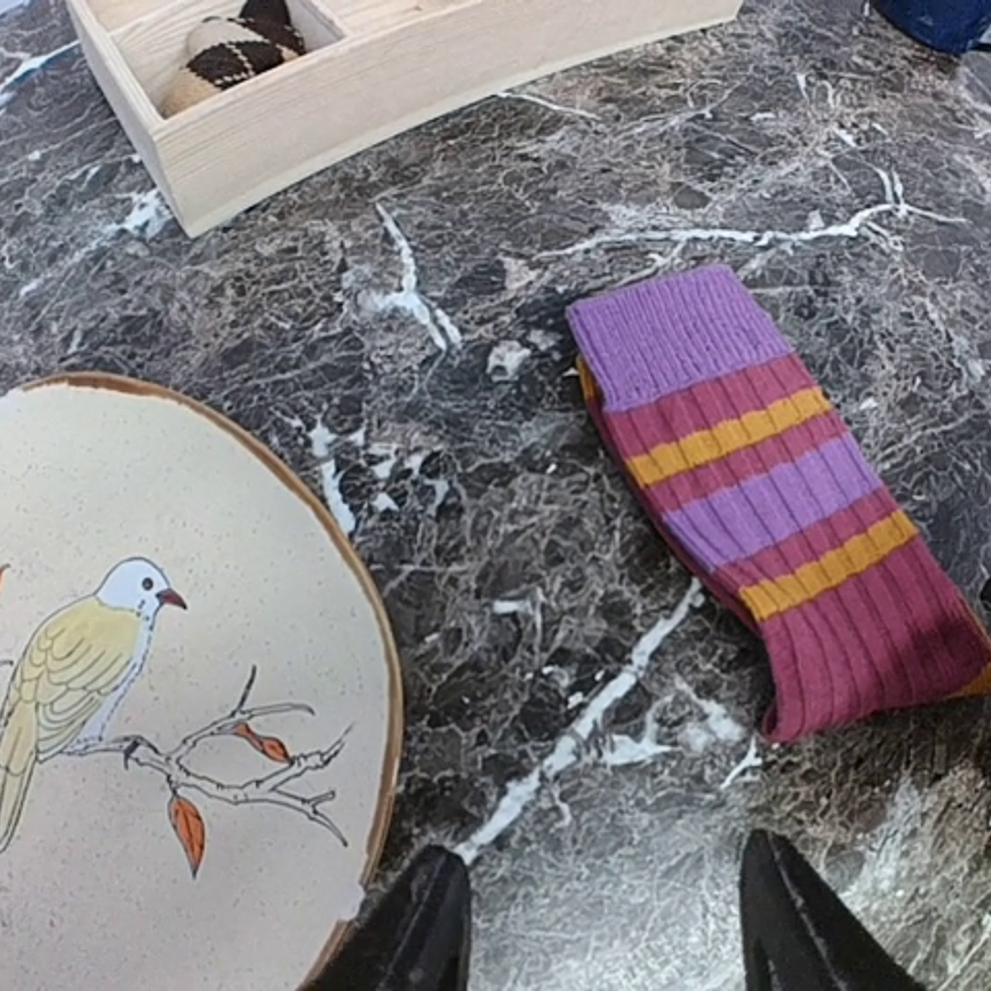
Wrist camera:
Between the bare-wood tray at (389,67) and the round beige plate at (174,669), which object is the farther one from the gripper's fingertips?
the bare-wood tray

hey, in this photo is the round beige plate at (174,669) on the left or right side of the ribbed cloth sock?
left

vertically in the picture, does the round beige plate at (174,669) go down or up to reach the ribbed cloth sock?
up

